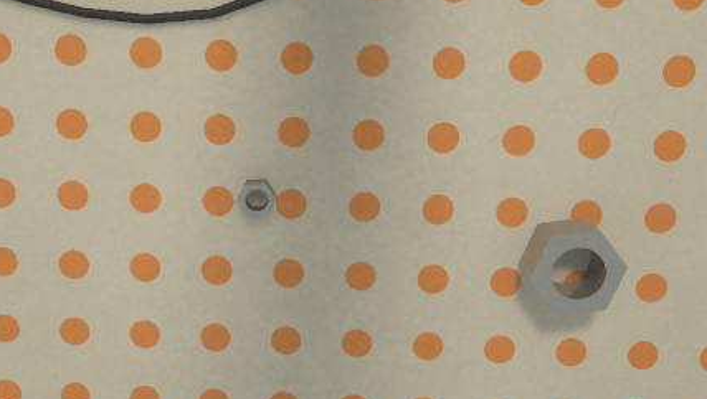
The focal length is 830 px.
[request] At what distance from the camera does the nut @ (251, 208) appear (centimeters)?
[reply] around 38.7 cm
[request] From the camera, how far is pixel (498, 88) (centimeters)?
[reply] around 38.6 cm
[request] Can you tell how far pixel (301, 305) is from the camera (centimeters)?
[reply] around 40.8 cm
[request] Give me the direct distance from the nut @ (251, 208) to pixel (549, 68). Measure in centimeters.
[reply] around 15.2 cm
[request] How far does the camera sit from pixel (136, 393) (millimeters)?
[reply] around 415 mm
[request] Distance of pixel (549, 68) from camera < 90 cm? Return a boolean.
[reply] true
